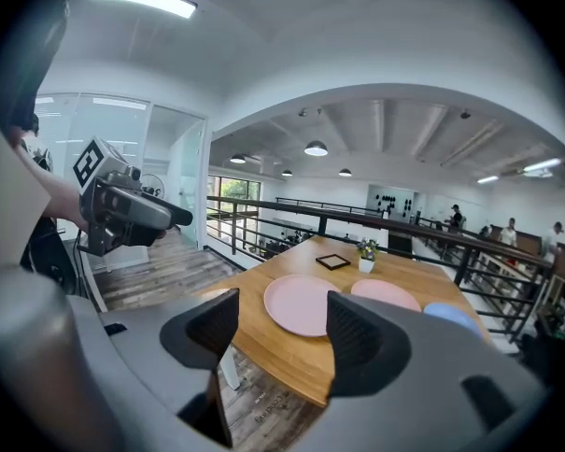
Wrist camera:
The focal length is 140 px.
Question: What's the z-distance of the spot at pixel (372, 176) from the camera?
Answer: 513.5 centimetres, roughly.

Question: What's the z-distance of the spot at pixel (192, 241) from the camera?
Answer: 255.6 centimetres, roughly.

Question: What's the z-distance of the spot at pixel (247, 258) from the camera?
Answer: 225.8 centimetres, roughly.

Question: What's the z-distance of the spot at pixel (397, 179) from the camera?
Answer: 464.0 centimetres, roughly.

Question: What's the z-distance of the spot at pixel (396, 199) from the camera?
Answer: 519.5 centimetres, roughly.

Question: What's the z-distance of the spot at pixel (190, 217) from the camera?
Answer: 20.1 centimetres, roughly.

